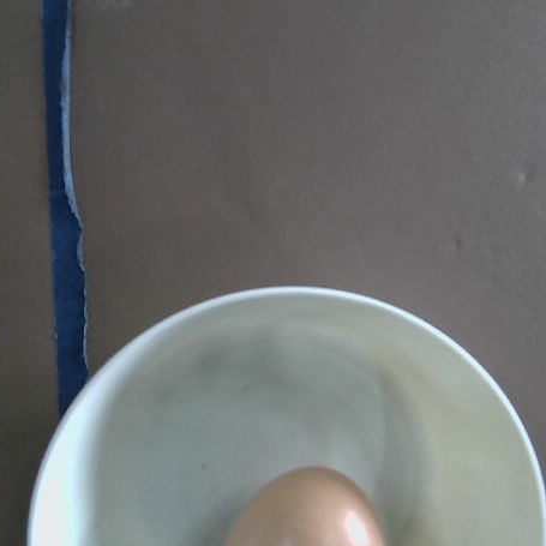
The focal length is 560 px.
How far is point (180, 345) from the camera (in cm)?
16.1
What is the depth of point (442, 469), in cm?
16.5
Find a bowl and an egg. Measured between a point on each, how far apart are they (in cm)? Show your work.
Bowl: pixel (129, 397), depth: about 16.0 cm
Egg: pixel (295, 523), depth: about 15.0 cm
Gap in the image plane: about 5.7 cm
Depth gap = 16.0 - 15.0 = 1.0 cm
Total distance = sqrt(gap in the image plane^2 + depth gap^2) = sqrt(5.7^2 + 1.0^2) = 5.8 cm
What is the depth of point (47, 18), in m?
0.17
